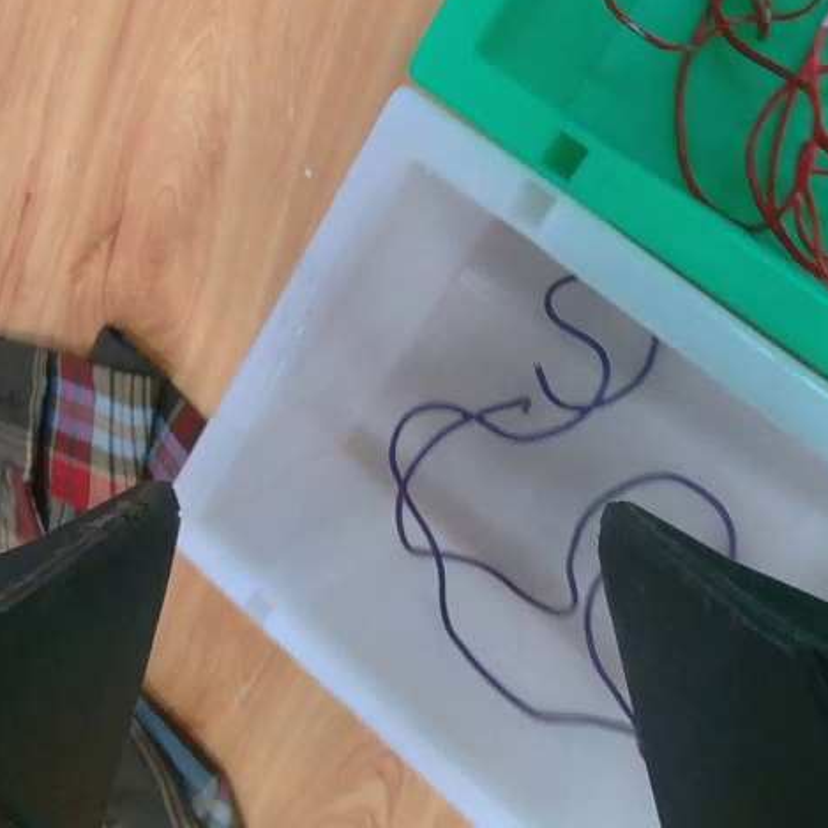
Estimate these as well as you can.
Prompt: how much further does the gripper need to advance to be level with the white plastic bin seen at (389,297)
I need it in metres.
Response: 0.060 m

